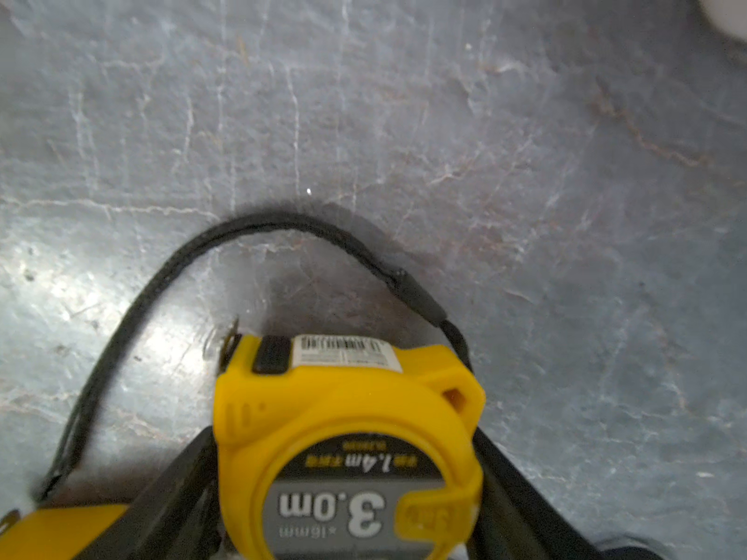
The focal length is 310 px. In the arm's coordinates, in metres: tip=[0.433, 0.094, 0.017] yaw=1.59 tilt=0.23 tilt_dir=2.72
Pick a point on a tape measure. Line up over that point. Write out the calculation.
Tape measure: at (351, 411)
Where the gripper would land: (338, 450)
Offset right in the picture ≈ 0.001 m
Offset up in the picture ≈ 0.031 m
Picture right, in the arm's axes = (cos(yaw), sin(yaw)) = (cos(1.59), sin(1.59)) = (-0.019, 1.000)
Picture up, in the arm's axes = (-sin(yaw), cos(yaw)) = (-1.000, -0.019)
Move = offset right × picture right + offset up × picture up = 0.001 × (-0.019, 1.000) + 0.031 × (-1.000, -0.019) = (-0.031, 0.000) m
Goal = tip + move = (0.433, 0.094) + (-0.031, 0.000) = (0.402, 0.094) m
Length of the move = √((-0.031)² + 0.000²) = 0.031 m
Lined up to begin with (within 0.02 m)? 0.031 ≥ 0.02, so no
